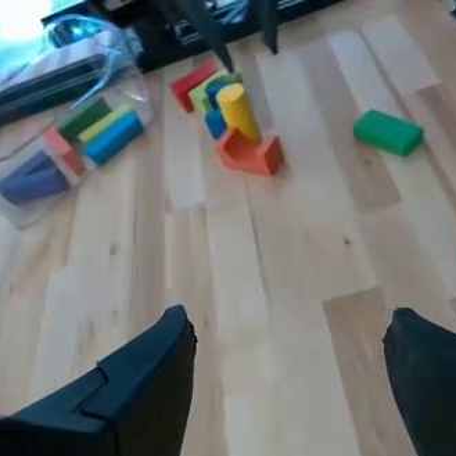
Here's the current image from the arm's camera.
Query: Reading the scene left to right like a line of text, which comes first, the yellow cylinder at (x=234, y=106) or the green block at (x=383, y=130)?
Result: The yellow cylinder.
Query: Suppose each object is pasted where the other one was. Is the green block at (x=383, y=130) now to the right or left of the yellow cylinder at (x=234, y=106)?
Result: Left.
